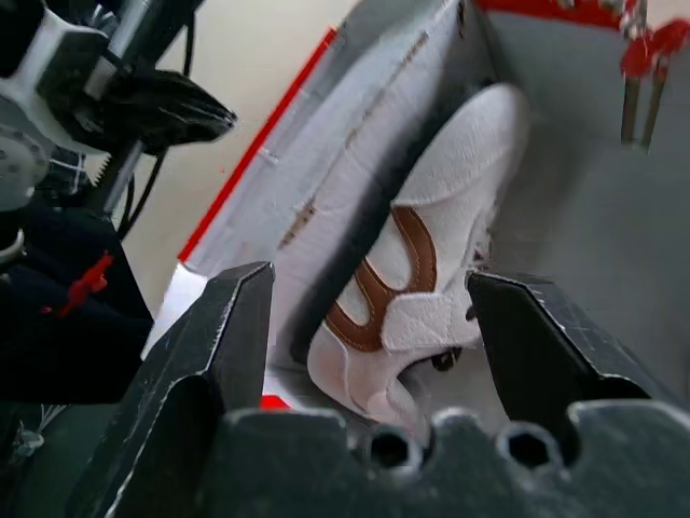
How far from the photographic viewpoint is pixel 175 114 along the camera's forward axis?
21.6 centimetres

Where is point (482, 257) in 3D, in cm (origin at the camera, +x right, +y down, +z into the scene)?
(6.4, -0.1, 19.0)

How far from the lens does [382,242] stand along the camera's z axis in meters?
0.181

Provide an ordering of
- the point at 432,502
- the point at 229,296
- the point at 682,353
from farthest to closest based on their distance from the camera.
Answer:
1. the point at 682,353
2. the point at 229,296
3. the point at 432,502

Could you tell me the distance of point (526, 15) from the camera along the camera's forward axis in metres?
0.178

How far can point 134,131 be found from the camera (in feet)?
0.709

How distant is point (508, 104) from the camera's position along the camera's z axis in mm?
179

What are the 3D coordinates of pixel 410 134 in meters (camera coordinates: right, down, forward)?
(0.033, -0.057, 0.194)

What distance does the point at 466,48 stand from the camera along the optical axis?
0.195 meters

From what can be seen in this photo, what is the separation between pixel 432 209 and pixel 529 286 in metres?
0.104

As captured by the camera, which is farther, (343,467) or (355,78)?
(355,78)

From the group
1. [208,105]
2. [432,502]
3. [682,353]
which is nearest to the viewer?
[432,502]

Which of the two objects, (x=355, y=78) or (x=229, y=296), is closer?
(x=229, y=296)

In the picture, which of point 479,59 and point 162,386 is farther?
point 479,59

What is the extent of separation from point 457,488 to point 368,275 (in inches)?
5.25

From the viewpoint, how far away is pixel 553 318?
7.0 centimetres

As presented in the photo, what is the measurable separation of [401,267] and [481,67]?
108 millimetres

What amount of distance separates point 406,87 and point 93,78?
14.4 cm

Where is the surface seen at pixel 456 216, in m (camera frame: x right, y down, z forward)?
(0.050, -0.018, 0.180)

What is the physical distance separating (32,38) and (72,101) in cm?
3.1

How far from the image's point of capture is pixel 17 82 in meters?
0.176

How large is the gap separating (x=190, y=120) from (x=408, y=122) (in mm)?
113

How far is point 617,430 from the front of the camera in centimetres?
5.3
